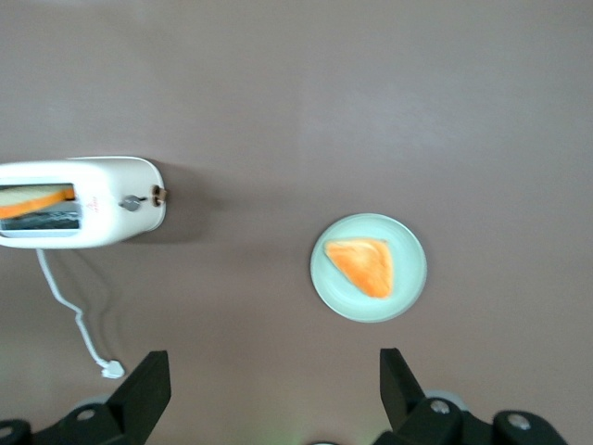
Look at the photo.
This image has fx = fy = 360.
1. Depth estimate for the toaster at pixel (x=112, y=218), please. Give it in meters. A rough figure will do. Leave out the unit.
0.51
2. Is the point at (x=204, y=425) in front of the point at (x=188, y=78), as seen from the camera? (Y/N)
N
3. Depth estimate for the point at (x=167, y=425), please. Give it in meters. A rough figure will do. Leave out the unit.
0.76
